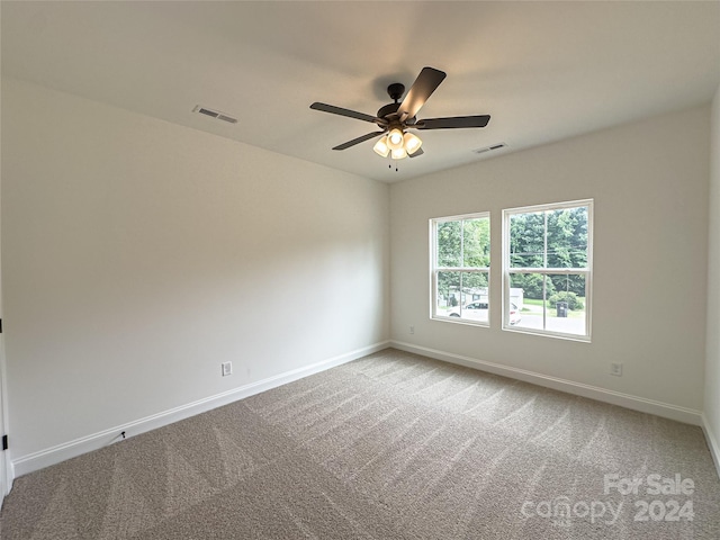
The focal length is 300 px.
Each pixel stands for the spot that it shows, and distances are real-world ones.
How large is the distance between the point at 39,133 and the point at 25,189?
1.37 feet

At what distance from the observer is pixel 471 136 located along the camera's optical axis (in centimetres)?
310

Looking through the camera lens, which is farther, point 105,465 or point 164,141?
point 164,141

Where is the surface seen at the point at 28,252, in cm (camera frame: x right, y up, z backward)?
(-229, 12, -210)

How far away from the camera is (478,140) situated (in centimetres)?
319

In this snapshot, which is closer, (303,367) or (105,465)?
(105,465)

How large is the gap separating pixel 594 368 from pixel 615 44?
280 cm

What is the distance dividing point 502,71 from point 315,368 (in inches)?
138

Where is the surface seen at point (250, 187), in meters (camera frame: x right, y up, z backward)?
(-1.18, 0.89, -3.27)

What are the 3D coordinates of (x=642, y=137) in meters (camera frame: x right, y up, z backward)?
(2.57, 1.20, -2.77)

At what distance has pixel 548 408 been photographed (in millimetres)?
2891

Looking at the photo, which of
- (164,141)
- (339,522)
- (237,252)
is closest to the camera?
(339,522)

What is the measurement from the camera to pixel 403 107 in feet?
6.52

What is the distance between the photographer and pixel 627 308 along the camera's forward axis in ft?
9.50

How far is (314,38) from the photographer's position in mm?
1745

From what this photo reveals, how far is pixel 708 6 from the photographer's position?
151cm

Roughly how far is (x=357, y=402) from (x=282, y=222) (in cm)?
214

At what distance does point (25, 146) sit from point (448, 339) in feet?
14.9

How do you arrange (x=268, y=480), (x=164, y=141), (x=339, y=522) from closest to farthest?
1. (x=339, y=522)
2. (x=268, y=480)
3. (x=164, y=141)

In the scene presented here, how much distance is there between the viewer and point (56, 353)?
87.0 inches

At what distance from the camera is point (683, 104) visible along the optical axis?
8.13 feet

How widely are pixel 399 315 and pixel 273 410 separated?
2.50 metres

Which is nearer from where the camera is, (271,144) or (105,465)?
(105,465)
